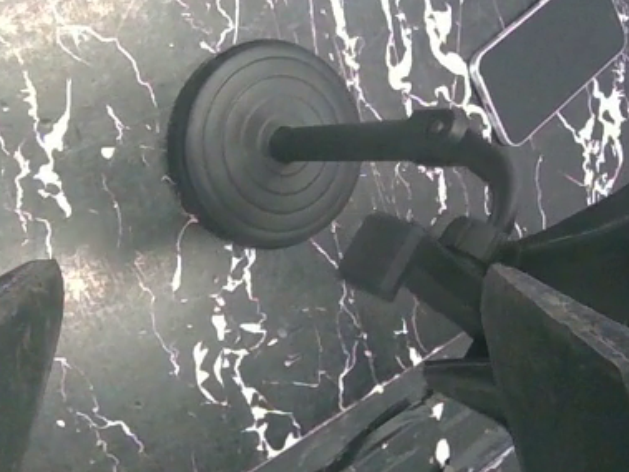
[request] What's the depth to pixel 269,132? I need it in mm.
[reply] 385 millimetres
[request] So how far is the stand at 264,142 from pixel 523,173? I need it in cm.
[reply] 22 centimetres
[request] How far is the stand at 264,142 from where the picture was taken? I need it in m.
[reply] 0.38 metres
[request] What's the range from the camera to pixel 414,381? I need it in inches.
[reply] 19 inches
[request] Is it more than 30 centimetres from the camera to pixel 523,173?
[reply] Yep
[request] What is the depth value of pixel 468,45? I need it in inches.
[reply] 19 inches
